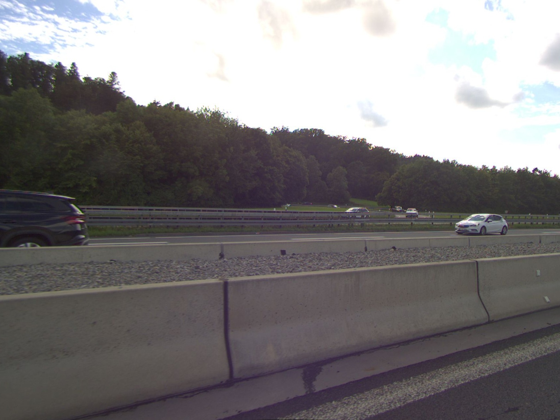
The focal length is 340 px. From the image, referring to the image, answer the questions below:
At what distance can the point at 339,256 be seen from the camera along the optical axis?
6066 mm

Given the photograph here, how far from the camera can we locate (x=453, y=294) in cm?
473

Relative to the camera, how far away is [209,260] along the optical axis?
5224mm

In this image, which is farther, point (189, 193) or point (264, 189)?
point (264, 189)

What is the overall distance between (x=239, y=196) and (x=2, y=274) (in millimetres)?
58585

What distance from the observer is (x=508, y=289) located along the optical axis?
5356mm

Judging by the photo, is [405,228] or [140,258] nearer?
[140,258]

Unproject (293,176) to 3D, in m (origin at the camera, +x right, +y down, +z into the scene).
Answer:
(2.95, -6.69, 72.50)

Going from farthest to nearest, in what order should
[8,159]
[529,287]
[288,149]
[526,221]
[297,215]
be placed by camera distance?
[288,149], [8,159], [526,221], [297,215], [529,287]

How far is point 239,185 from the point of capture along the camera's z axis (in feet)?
180

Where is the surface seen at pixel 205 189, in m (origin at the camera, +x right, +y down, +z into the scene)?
(-10.31, -2.78, 48.78)

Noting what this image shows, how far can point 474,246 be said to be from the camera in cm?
778

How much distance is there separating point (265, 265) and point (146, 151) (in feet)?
149

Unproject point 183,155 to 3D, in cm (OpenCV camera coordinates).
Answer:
(-1350, -734, 4915)

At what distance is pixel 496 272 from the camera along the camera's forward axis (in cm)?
527

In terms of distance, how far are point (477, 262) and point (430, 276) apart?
1081 millimetres

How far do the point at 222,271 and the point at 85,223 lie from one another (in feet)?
15.6

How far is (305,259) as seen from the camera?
18.6ft

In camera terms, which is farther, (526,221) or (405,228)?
(526,221)

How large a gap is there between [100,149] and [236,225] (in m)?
29.3

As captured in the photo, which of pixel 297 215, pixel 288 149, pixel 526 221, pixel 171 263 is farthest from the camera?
pixel 288 149

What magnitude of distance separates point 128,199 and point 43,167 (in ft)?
34.8

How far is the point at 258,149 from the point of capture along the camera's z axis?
2360 inches
